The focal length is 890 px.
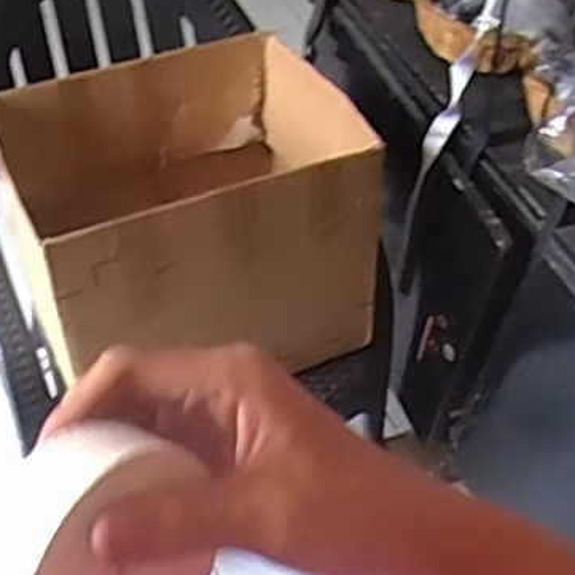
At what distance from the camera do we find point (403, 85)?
117.2 centimetres

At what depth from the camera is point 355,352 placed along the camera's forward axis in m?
1.279

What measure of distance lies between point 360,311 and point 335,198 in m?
0.239

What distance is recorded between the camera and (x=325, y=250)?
1112 millimetres

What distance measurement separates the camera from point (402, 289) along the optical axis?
53.11 inches

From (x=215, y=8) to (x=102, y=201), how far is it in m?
0.336

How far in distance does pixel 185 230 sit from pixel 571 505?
735 mm

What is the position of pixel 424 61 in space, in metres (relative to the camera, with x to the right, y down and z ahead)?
(0.179, -0.296, 1.156)

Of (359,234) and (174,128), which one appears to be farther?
(174,128)

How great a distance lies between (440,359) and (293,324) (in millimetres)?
237

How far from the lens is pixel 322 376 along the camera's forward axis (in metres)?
1.279

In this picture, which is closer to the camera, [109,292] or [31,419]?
[109,292]

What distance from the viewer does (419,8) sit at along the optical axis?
1.105m

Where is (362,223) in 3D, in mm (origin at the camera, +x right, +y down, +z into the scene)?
(93, -79, 1104)

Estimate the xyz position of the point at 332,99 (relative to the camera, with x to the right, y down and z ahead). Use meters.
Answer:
(0.058, -0.245, 1.152)

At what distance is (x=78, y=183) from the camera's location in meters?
1.217

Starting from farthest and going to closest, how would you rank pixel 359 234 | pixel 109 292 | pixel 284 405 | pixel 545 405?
pixel 545 405, pixel 359 234, pixel 109 292, pixel 284 405

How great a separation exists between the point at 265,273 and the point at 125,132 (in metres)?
0.316

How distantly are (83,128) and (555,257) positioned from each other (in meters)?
0.634

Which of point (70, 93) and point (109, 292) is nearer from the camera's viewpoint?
point (109, 292)

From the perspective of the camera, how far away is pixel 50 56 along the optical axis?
1.271 meters

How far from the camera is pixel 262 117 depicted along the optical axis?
4.392 ft

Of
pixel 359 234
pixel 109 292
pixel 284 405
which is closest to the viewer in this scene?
pixel 284 405
